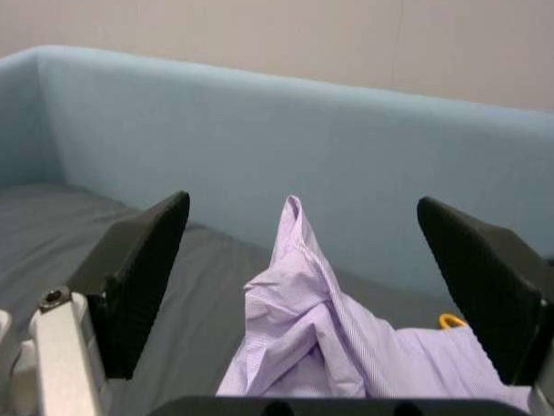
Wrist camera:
Of point 158,170 and point 347,370, which is a longer way from the camera? Tell me briefly.

Point 158,170, by depth.

Determine whether point 297,338 or point 427,218 is closer to the camera. Tell me briefly.

It's point 427,218.

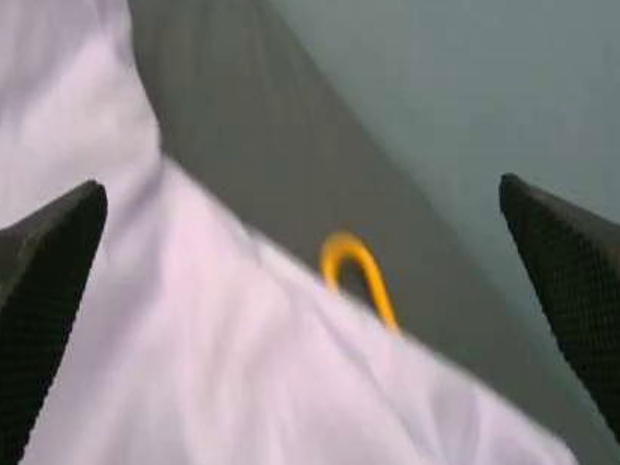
Of point 485,200 and point 161,63, which is a longer way from the camera? Tell me briefly.

Point 485,200, by depth.

Determine whether point 596,240 or point 165,122 is closer to the camera. Tell me briefly.

It's point 596,240.

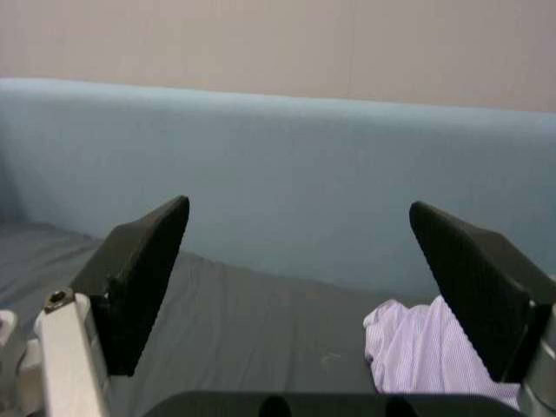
Determine whether point 235,228 or point 236,362 is closer to the camera. Tell me briefly.

It's point 236,362.

